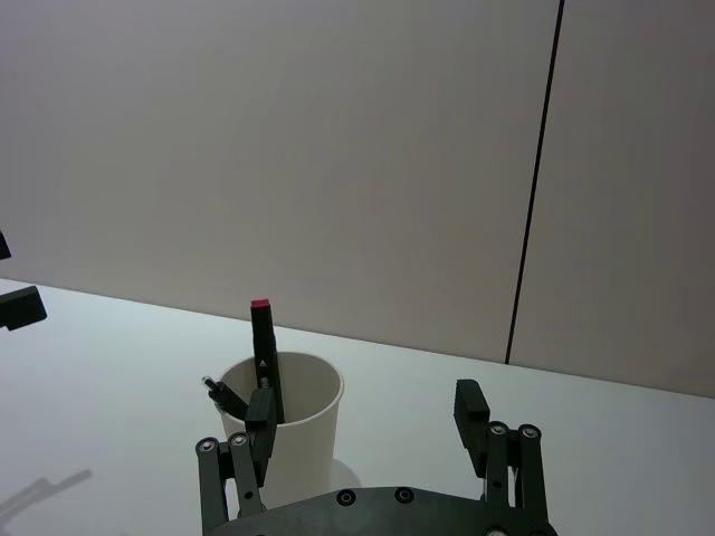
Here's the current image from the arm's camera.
[request] How far away from the viewer does the cup @ (312, 441) sit? Roughly is fine.
[reply] 283 mm.
[request] Judging from the image, how far is the pen @ (264, 345) from the cup @ (312, 441)? Roughly is fine.
[reply] 79 mm.
[request] The pen @ (264, 345) vs the spot at (486, 99): is the first one farther from the camera? Answer yes or no.
[reply] No.
[request] Looking from the camera, how much further away is the spot at (399, 228) than the spot at (664, 453)? Roughly is fine.
[reply] 119 mm.
[request] farther from camera: the spot at (286, 284) or the spot at (530, 247)?
[reply] The spot at (286, 284).
[request] Taking depth into account, what's the distance between the spot at (486, 99) and the spot at (102, 123)? Roughly is fine.
[reply] 484 mm.
[request] What's the camera's distance to the spot at (102, 123)? Roughly is fine.
[reply] 573 mm.
